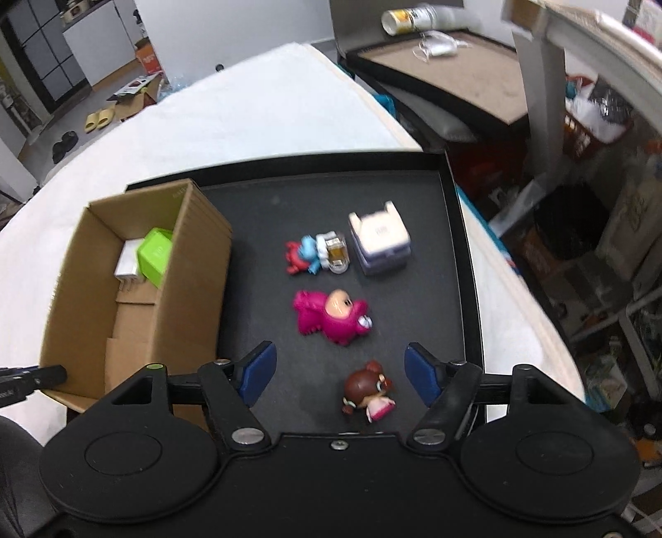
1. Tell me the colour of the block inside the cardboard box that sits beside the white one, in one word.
Green
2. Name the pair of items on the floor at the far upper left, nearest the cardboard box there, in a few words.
a pair of yellow slippers
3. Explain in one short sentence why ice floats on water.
Ice floats because it is less dense than liquid water.
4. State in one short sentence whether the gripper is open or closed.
The gripper is open.
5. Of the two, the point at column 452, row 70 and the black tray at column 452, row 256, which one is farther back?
the point at column 452, row 70
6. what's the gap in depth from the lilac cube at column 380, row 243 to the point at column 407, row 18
26.3 cm
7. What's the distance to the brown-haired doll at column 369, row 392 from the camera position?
22.5 cm
